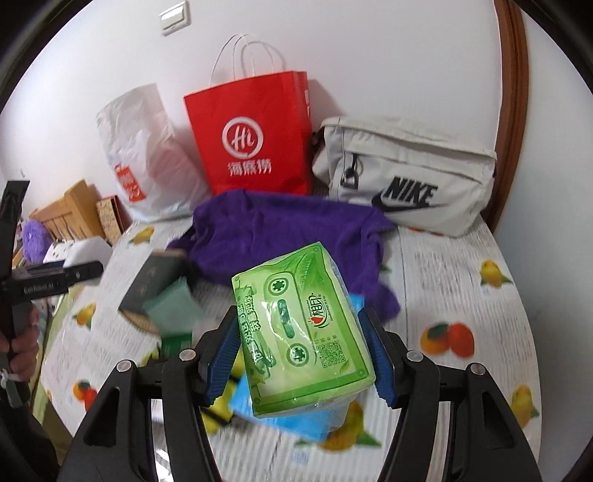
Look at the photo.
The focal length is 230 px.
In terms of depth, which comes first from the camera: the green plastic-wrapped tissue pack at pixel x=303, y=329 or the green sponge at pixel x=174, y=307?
The green plastic-wrapped tissue pack
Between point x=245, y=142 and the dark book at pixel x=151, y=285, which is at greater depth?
Point x=245, y=142
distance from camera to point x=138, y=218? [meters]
About 0.497 m
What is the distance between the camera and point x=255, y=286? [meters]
About 0.108 m
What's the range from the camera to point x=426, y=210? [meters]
About 0.352 m
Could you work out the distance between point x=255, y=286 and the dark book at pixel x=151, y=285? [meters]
About 0.242 m
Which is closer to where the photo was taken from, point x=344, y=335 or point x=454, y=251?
Point x=344, y=335
